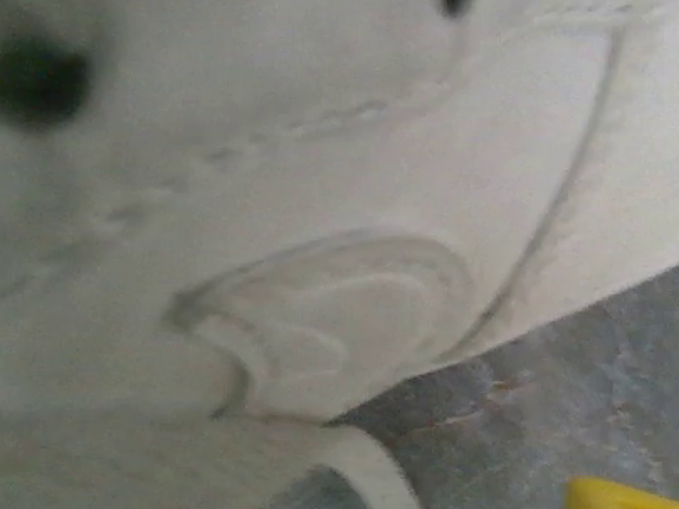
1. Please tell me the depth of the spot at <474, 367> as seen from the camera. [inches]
Its depth is about 4.9 in.
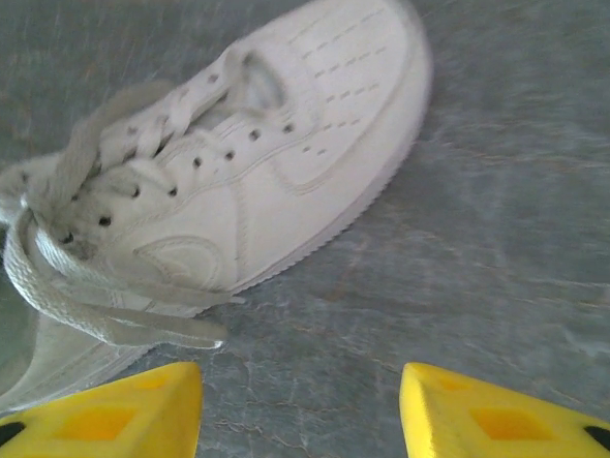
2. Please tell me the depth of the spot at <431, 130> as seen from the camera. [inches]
Its depth is about 8.7 in.
